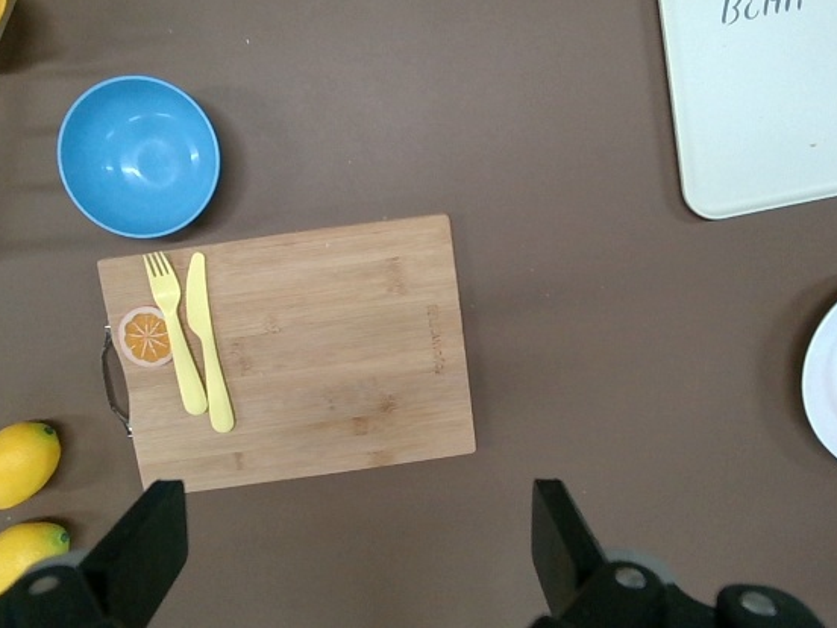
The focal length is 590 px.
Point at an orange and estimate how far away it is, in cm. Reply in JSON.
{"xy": [141, 332], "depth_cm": 55.0}
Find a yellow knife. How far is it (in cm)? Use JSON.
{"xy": [199, 310], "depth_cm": 54.9}
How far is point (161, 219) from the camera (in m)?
0.522
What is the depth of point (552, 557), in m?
0.128
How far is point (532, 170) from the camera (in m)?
0.561
